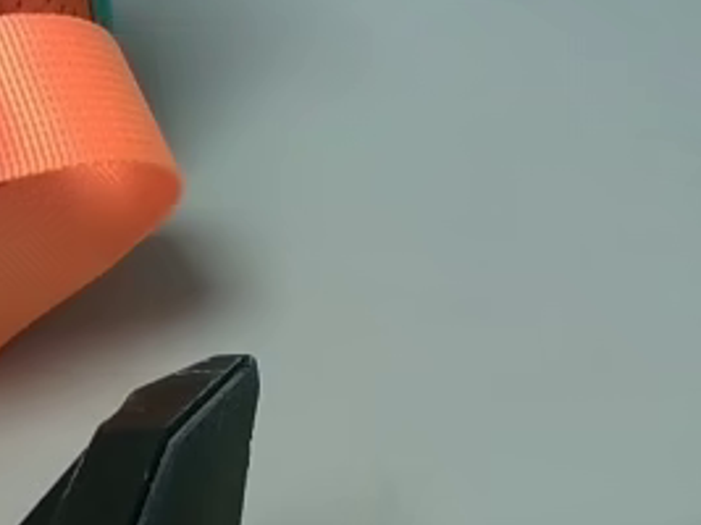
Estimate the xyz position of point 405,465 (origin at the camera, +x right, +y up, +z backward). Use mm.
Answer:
(10, -36, -184)

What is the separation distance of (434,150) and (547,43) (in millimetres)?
77

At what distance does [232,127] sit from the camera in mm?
266

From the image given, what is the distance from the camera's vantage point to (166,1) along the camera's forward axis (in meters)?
0.32

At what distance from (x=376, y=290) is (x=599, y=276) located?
0.05 metres

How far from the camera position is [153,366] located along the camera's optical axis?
200mm

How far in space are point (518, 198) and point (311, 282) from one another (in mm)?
60

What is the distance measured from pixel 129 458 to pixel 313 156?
0.17 meters

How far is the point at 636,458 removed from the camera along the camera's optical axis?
18.8 cm

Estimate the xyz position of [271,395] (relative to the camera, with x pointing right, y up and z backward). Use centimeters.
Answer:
(-1.4, -2.5, -19.6)

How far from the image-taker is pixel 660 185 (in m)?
0.26

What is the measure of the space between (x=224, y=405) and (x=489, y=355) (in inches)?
3.99

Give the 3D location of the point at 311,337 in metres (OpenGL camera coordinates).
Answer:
(-0.007, -0.015, -0.208)

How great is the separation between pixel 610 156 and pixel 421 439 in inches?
4.53

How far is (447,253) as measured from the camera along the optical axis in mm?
231

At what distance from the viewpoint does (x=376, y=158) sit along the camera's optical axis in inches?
10.20

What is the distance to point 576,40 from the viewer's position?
321 mm

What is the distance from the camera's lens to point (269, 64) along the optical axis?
11.58 inches
